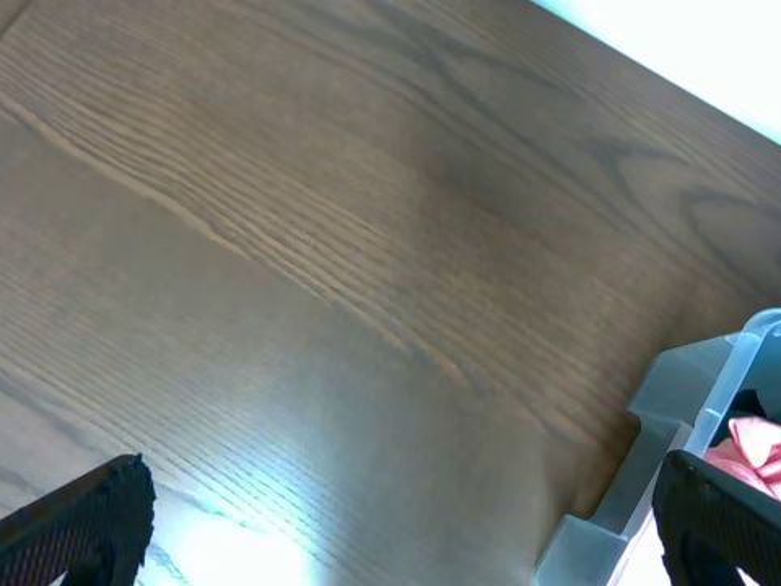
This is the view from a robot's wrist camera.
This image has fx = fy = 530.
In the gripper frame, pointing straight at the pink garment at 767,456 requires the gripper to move down.
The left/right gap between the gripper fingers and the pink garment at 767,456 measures 239 millimeters right.
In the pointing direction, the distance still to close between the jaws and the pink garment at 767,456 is 181 millimeters.
